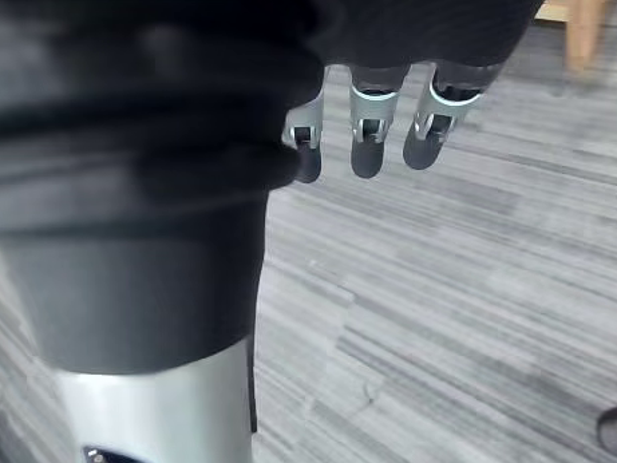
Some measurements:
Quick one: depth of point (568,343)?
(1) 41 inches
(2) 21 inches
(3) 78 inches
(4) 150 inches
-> (2) 21 inches
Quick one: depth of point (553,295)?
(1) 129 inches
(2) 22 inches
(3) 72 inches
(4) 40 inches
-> (2) 22 inches
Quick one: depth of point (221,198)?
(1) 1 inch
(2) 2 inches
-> (2) 2 inches
